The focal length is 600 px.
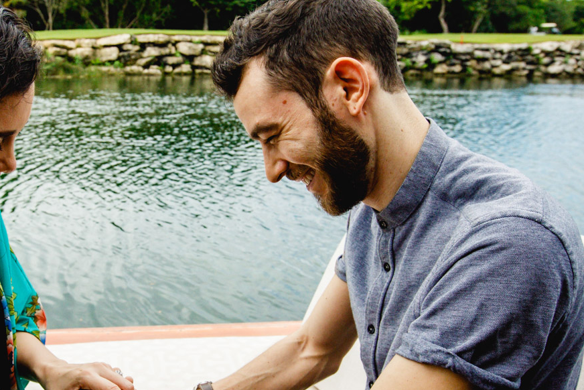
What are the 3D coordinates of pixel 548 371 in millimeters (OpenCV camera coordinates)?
(440, 314, 1141)

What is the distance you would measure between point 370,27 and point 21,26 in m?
0.72

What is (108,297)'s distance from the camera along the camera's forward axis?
196 inches

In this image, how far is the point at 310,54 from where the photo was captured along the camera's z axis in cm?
134

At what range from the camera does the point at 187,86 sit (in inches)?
735

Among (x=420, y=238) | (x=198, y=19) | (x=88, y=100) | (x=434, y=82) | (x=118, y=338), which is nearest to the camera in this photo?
(x=420, y=238)

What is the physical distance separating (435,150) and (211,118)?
1207cm

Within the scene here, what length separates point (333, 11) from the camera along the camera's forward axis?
1.37 metres

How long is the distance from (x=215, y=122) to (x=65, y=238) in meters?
6.96

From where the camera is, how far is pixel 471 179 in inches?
49.8

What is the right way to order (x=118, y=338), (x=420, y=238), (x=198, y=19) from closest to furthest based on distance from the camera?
(x=420, y=238)
(x=118, y=338)
(x=198, y=19)

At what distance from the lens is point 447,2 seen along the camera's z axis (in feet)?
142

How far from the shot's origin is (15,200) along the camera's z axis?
274 inches

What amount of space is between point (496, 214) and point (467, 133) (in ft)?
40.0

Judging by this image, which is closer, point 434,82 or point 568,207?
point 568,207

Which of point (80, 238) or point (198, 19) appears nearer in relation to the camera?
point (80, 238)

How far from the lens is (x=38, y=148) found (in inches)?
371

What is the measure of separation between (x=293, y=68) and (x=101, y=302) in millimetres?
4050

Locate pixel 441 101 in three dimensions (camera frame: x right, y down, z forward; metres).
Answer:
(3.76, -2.38, 17.19)

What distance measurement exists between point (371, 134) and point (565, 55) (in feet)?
98.2

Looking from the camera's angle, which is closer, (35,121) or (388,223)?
(388,223)

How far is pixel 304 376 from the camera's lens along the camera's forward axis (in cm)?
164

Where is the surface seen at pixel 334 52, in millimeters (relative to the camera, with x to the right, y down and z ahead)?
(79, -294, 1337)
